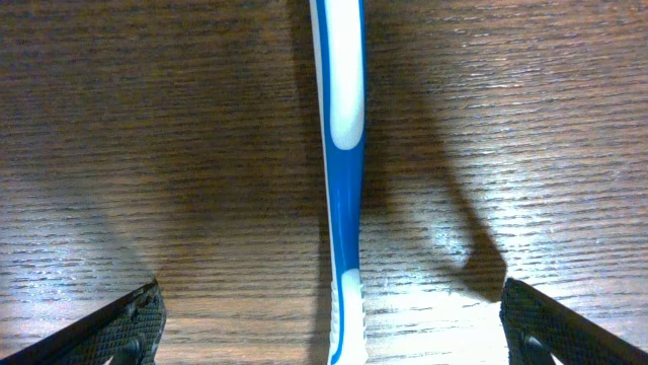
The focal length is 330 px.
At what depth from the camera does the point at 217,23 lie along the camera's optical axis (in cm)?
7.1

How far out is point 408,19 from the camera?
7.2cm

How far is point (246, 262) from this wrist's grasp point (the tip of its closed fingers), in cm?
2.4

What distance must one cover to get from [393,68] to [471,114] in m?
0.023

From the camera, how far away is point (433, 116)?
0.080m

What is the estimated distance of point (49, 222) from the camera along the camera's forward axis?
8.7 centimetres

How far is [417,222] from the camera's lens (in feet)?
0.297

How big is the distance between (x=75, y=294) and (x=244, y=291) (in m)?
0.050

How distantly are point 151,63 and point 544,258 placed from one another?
0.117 metres

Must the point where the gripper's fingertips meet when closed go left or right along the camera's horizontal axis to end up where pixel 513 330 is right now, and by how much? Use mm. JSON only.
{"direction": "right", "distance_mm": 52}

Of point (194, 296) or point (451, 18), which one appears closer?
point (451, 18)

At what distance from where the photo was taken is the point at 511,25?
0.073m

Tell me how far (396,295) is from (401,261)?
12 mm

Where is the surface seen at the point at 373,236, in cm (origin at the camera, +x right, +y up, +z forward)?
(1.5, -1.5, 9.2)

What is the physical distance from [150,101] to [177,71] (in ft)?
0.033

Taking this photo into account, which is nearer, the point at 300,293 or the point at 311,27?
the point at 311,27

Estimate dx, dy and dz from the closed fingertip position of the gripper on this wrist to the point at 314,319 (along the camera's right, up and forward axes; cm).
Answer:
(-0.2, -0.8, 0.7)

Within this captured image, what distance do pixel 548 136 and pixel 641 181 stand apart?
0.031 m

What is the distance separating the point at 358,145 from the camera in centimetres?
7.4

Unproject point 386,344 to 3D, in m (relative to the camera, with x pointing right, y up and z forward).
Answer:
(0.021, -0.053, 0.106)

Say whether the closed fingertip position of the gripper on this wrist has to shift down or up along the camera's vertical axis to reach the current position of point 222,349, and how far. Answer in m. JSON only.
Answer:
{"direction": "down", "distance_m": 0.019}

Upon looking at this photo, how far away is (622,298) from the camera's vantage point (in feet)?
0.336

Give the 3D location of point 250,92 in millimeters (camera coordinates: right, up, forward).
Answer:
(-16, 21, 77)

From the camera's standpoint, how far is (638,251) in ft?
0.315
